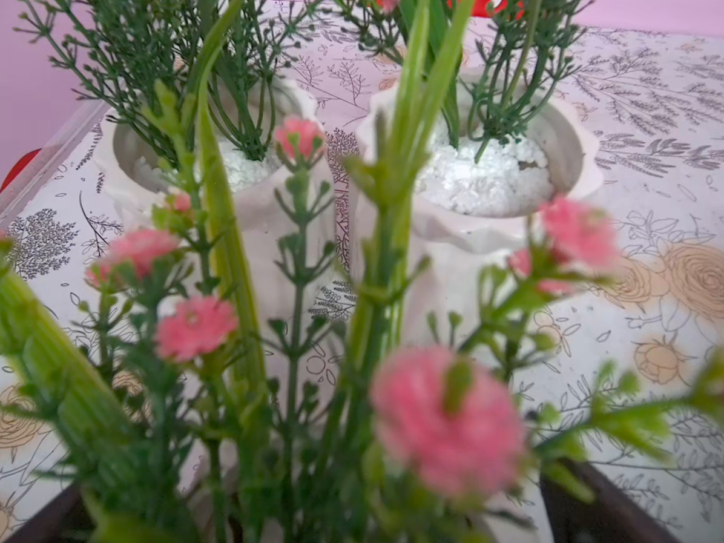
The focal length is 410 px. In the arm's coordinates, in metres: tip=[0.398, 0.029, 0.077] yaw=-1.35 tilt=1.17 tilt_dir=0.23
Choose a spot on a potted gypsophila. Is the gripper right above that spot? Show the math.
Potted gypsophila: pixel (149, 9)
Where the gripper would land: (354, 502)
Offset right in the image ≈ -0.057 m
Offset up in the image ≈ 0.105 m
Image right, in the arm's axes = (cos(yaw), sin(yaw)) = (cos(-1.35), sin(-1.35)) = (0.219, -0.976)
Image up, in the arm's axes = (-sin(yaw), cos(yaw)) = (0.976, 0.219)
Move = offset right · image right + offset up · image up = -0.057 · (0.219, -0.976) + 0.105 · (0.976, 0.219) = (0.090, 0.079) m
Goal = tip + move = (0.398, 0.029) + (0.090, 0.079) = (0.488, 0.108) m
Distance to move = √(0.090² + 0.079²) = 0.120 m
Lined up (within 0.02 m)? 0.120 ≥ 0.02, so no
